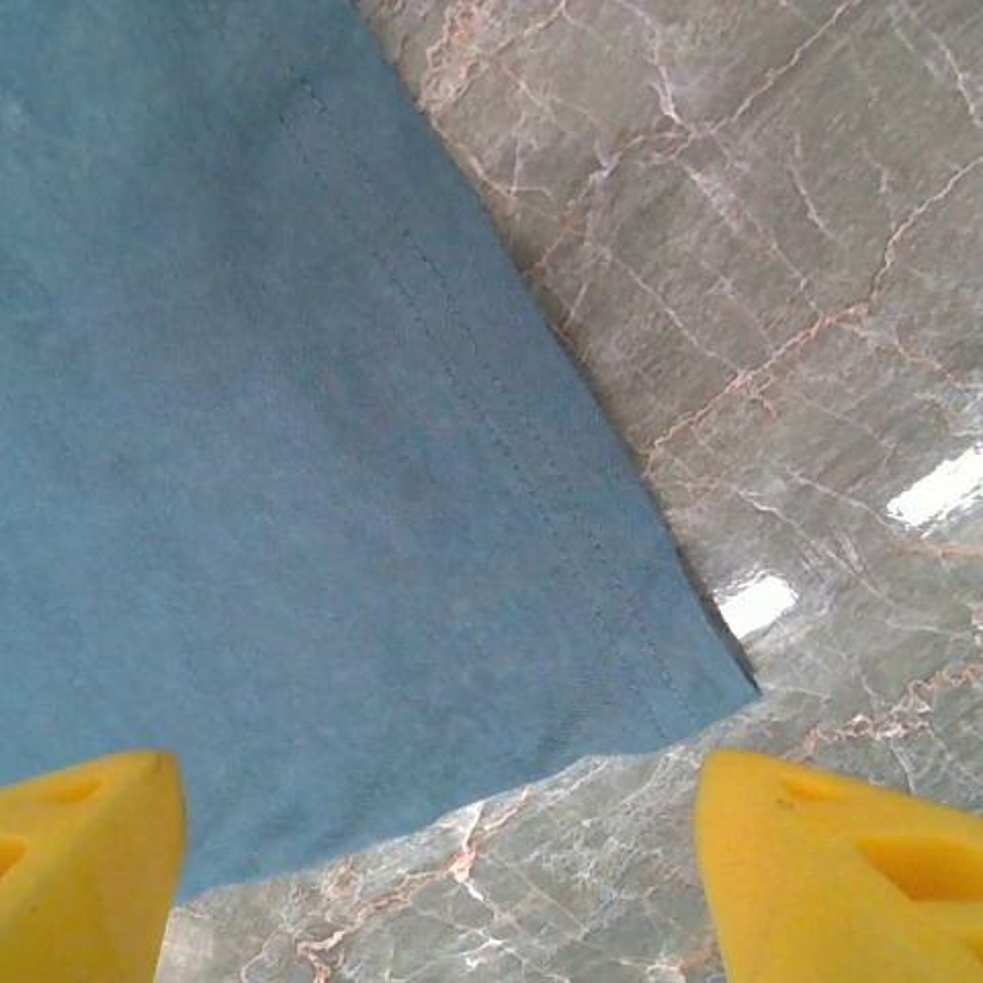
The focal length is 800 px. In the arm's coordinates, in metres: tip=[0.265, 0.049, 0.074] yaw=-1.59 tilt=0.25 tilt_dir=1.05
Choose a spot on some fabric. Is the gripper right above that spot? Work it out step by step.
Fabric: pixel (191, 441)
Spot straight below the gripper: (507, 573)
Error right in the picture ≈ -0.060 m
Error up in the picture ≈ 0.022 m
Picture right, in the arm's axes = (cos(yaw), sin(yaw)) = (cos(-1.59), sin(-1.59)) = (-0.019, -1.000)
Picture up, in the arm's axes = (-sin(yaw), cos(yaw)) = (1.000, -0.019)
Move = error right × picture right + error up × picture up = -0.060 × (-0.019, -1.000) + 0.022 × (1.000, -0.019) = (0.023, 0.060) m
Goal = tip + move = (0.265, 0.049) + (0.023, 0.060) = (0.288, 0.109) m
Distance to move = √(0.023² + 0.060²) = 0.064 m
Lined up (within 0.02 m)? 0.064 ≥ 0.02, so no
